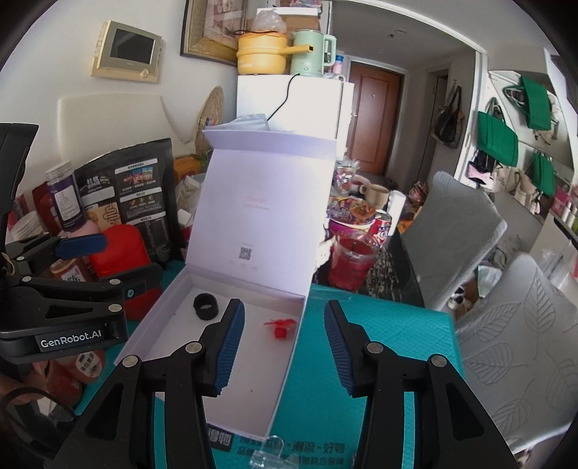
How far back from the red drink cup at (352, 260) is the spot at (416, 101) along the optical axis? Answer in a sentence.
Along the depth axis, the spot at (416, 101) lies beyond the red drink cup at (352, 260) by 181.9 cm.
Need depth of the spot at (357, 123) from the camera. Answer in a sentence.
The spot at (357, 123) appears at a camera distance of 312.8 cm.
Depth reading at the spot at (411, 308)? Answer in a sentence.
The z-distance from the camera to the spot at (411, 308) is 36.7 cm.
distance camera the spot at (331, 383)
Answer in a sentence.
By my estimate, the spot at (331, 383) is 27.2 cm from the camera.
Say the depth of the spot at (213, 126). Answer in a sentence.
From where the picture was taken, the spot at (213, 126) is about 53.3 cm away.
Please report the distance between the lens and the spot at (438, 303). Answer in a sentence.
Relative to the camera, the spot at (438, 303) sits at a depth of 58.7 cm.
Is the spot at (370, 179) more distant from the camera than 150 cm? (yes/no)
Yes.
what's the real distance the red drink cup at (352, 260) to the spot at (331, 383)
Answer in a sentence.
A straight line from the red drink cup at (352, 260) to the spot at (331, 383) would be 20.8 cm long.
